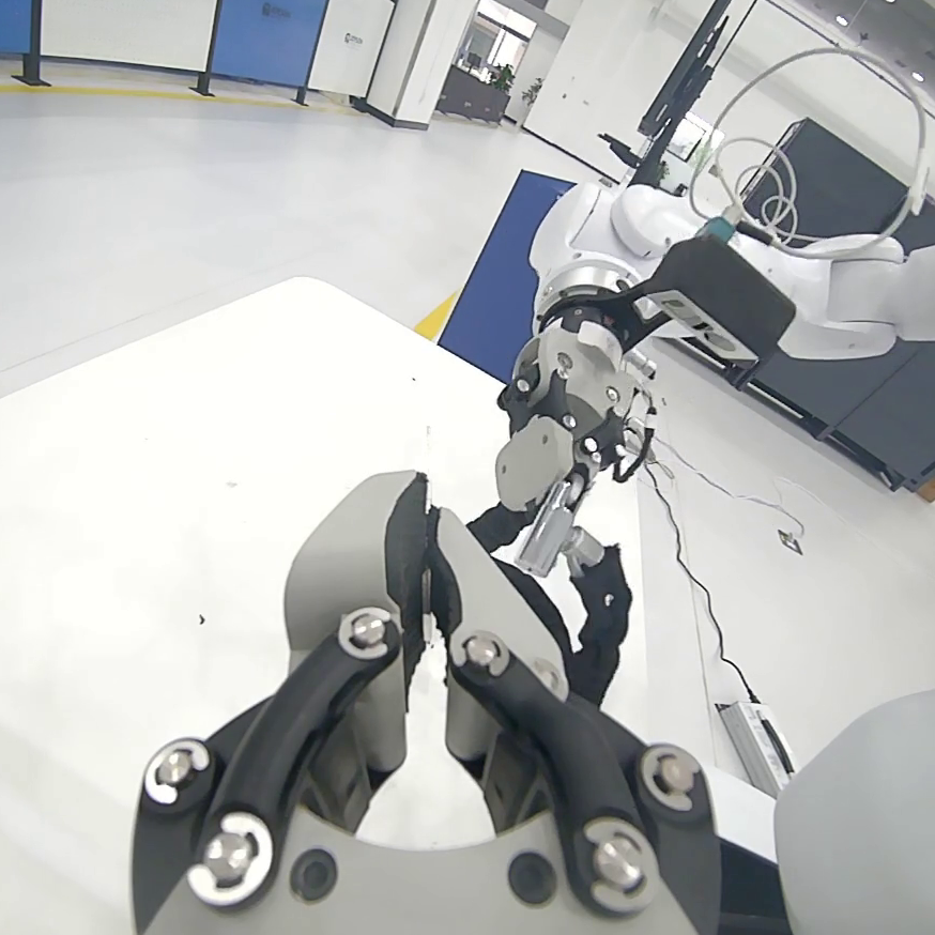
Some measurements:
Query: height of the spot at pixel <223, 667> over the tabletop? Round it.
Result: 0.00 meters.
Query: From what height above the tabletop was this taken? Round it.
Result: 0.31 meters.
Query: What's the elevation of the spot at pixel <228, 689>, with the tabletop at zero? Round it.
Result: 0.00 meters.
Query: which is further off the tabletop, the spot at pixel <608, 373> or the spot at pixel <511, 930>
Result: The spot at pixel <511, 930>.
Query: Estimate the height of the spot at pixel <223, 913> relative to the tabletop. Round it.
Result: 0.24 meters.
